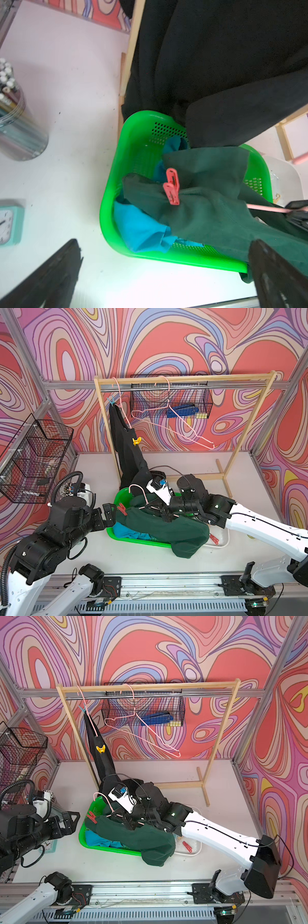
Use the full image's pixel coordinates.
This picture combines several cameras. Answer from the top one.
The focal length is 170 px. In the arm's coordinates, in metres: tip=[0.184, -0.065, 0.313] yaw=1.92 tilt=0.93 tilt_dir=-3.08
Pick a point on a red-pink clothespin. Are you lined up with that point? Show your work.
Red-pink clothespin: pixel (172, 187)
Going straight down, the gripper lands at: (115, 237)
Offset right in the picture ≈ 0.045 m
Offset up in the picture ≈ 0.054 m
Picture right, in the arm's axes = (cos(yaw), sin(yaw)) = (cos(1.92), sin(1.92)) = (-0.342, 0.940)
Picture up, in the arm's axes = (-sin(yaw), cos(yaw)) = (-0.940, -0.342)
Move = offset right × picture right + offset up × picture up = 0.045 × (-0.342, 0.940) + 0.054 × (-0.940, -0.342) = (-0.066, 0.024) m
Target = tip + move = (0.184, -0.065) + (-0.066, 0.024) = (0.118, -0.041) m
Distance to move = √((-0.066)² + 0.024²) = 0.070 m
Lined up (within 0.02 m)? 0.070 ≥ 0.02, so no
